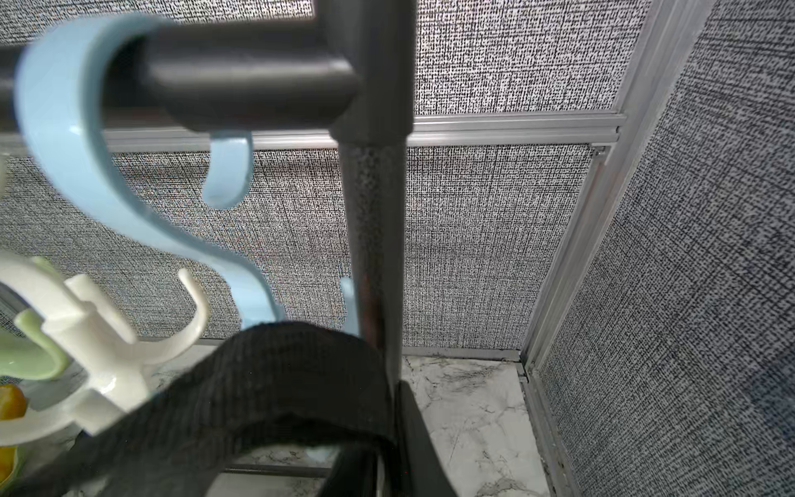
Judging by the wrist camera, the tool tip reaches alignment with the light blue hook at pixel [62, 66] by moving up.
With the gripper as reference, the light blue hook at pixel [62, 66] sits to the left.
